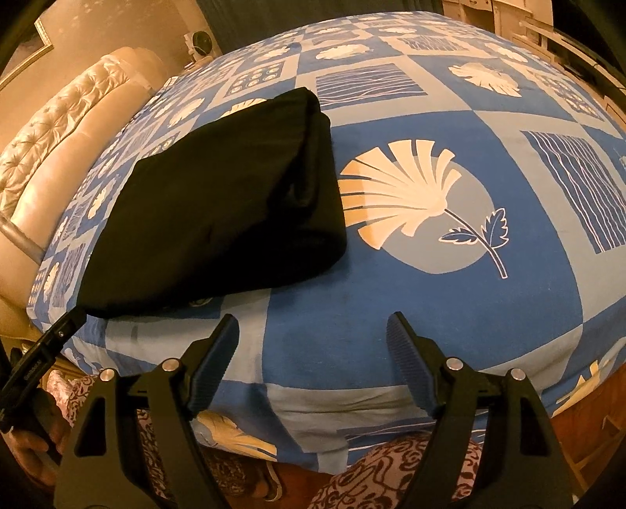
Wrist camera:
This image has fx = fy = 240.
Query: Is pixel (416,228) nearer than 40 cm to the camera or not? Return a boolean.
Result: True
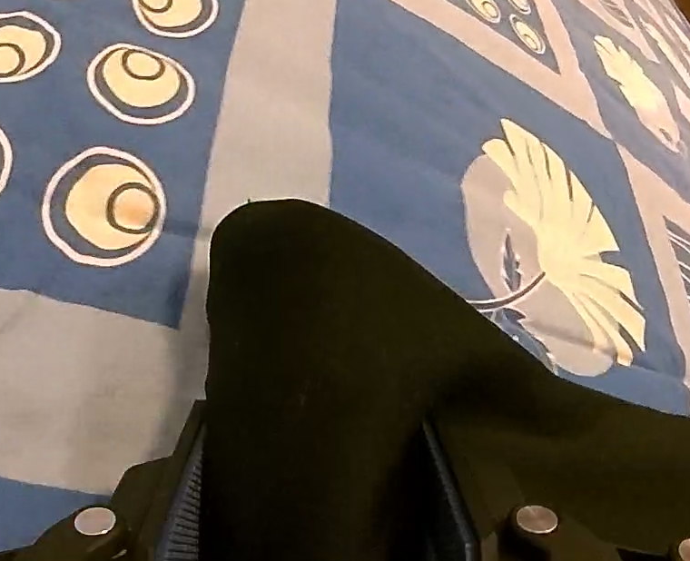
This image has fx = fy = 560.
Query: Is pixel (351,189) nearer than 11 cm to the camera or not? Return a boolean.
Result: False
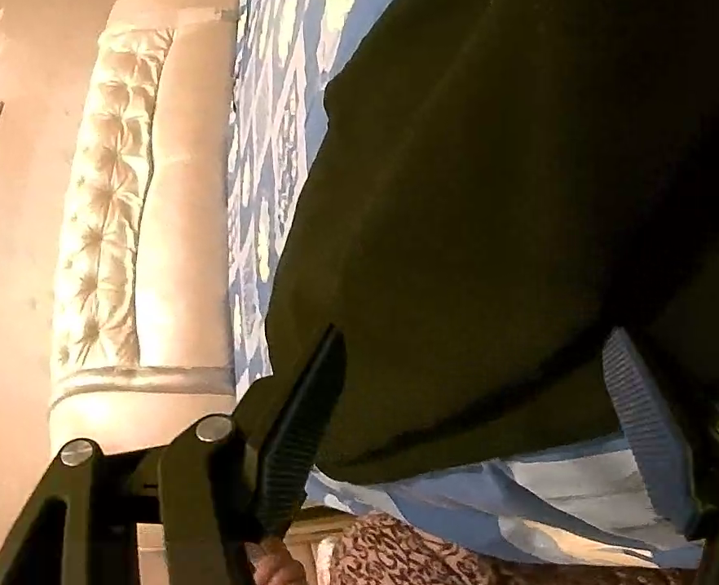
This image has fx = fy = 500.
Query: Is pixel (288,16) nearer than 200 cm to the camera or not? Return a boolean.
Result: True
